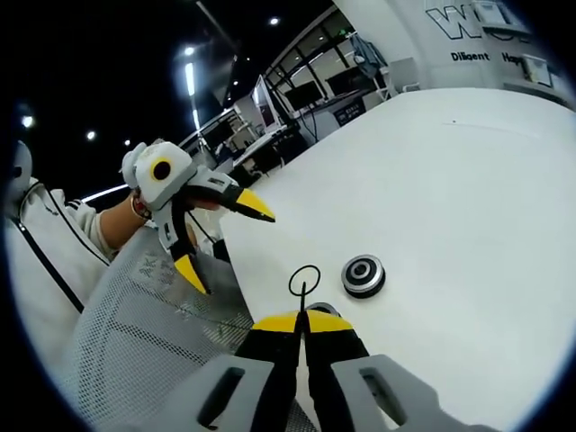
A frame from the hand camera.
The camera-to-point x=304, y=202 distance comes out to 37.8 cm.
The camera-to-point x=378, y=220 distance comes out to 23.3 cm.
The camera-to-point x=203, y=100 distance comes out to 353.6 cm.
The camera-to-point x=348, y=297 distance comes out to 17.7 cm.
